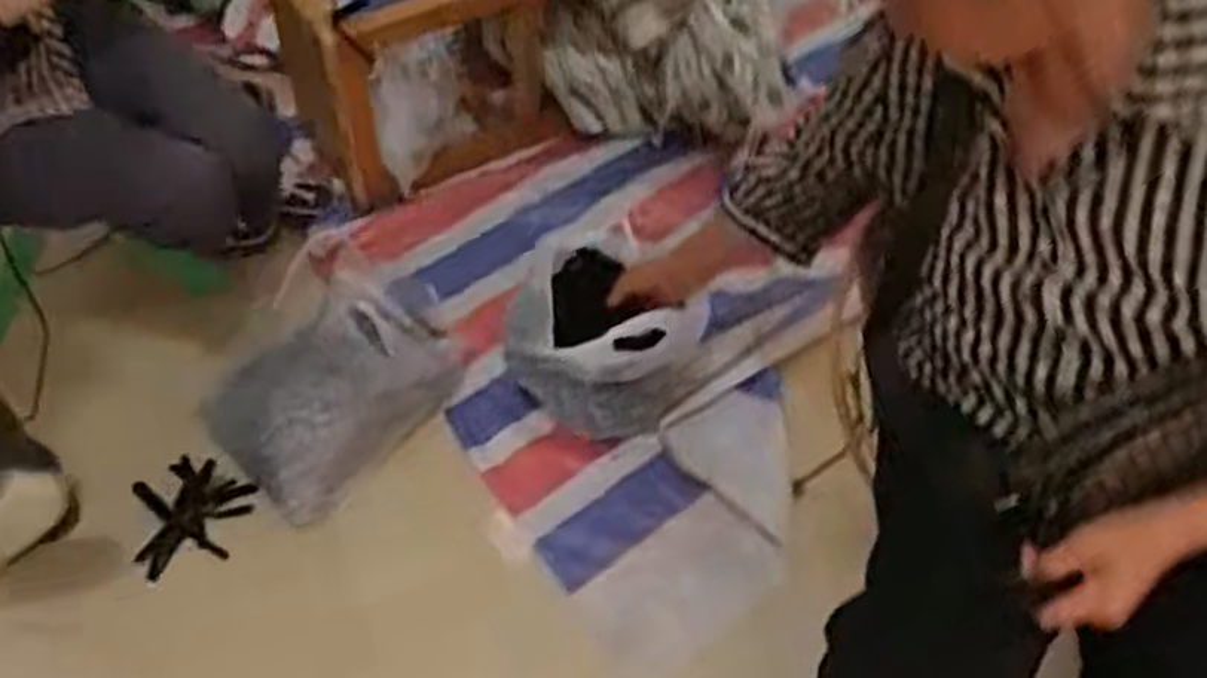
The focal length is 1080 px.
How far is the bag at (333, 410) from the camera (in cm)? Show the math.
Endpoints: (251, 480), (423, 315)
True size ~ 31.0 cm
Apparent size = sqrt((423 - 251)**2 + (480 - 315)**2) = 238 px
Distance from the camera = focal length * true size / apparent size = 1080 * 31.0 / 238 = 140.7 cm
